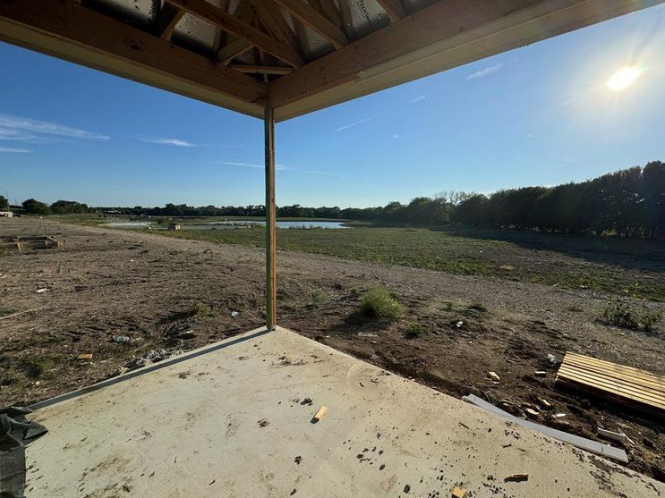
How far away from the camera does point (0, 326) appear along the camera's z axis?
11.9ft

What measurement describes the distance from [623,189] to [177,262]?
2384cm

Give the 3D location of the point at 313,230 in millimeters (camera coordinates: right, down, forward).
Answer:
(-2000, -2081, 31138)

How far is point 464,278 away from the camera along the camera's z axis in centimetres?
754

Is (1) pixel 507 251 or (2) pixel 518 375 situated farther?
(1) pixel 507 251

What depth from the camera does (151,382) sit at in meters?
2.24

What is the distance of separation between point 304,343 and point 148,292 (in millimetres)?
3906

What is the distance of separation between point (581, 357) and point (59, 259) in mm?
12101

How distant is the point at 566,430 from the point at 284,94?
344 cm

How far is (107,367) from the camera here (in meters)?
2.66

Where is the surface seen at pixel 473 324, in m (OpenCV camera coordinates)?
(1.89, 1.02, 3.78)

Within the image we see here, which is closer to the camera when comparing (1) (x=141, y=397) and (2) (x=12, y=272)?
(1) (x=141, y=397)

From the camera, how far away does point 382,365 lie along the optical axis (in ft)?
8.74

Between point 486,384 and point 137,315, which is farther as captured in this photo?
point 137,315

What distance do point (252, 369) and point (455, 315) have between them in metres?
3.06

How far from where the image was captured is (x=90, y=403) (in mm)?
1994

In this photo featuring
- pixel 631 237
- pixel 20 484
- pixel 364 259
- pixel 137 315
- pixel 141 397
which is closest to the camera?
pixel 20 484

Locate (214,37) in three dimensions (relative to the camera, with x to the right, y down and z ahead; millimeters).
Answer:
(-980, -1768, 2350)

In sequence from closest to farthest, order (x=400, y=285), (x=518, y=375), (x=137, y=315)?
(x=518, y=375) → (x=137, y=315) → (x=400, y=285)

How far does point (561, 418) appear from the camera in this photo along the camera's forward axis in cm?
199

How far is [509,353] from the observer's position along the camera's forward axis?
2.97 metres

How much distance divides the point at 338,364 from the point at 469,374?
117 cm

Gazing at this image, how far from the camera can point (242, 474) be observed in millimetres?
1461
